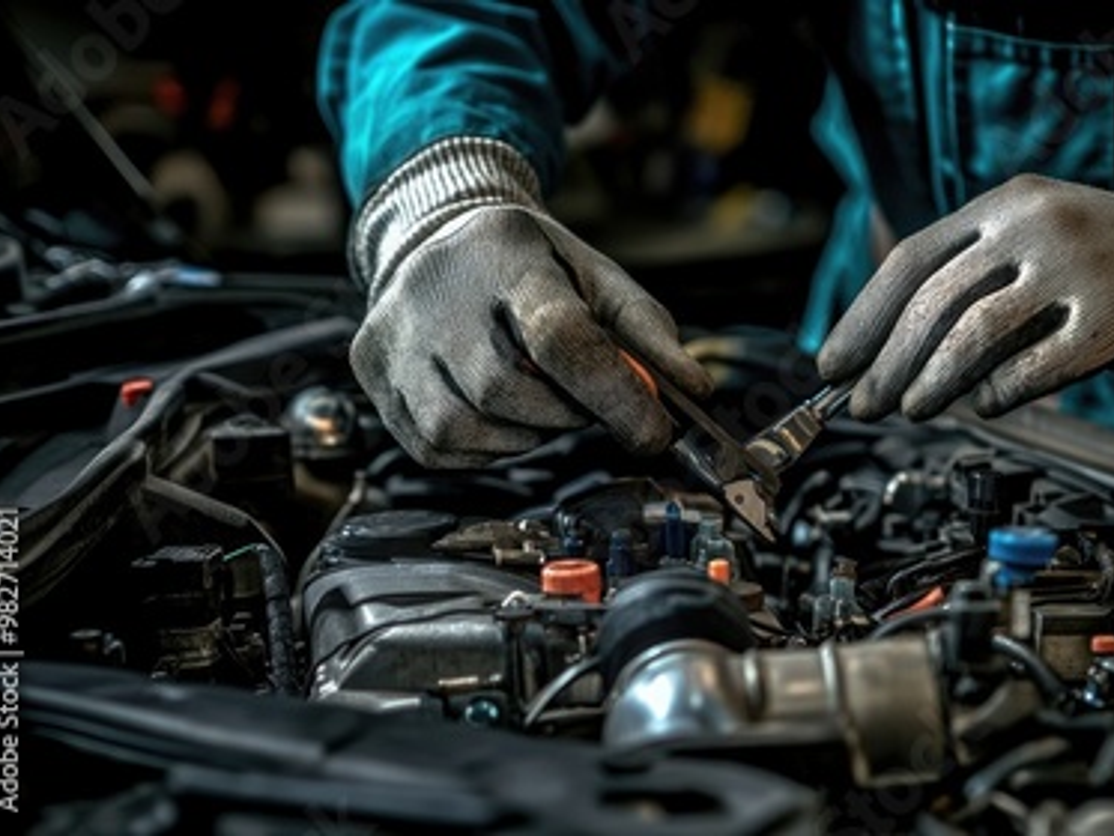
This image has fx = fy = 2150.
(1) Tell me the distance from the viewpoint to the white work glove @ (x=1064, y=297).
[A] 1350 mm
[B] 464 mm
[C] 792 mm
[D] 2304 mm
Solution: [C]
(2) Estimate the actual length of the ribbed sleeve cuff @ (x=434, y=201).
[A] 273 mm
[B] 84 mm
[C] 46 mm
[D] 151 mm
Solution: [B]
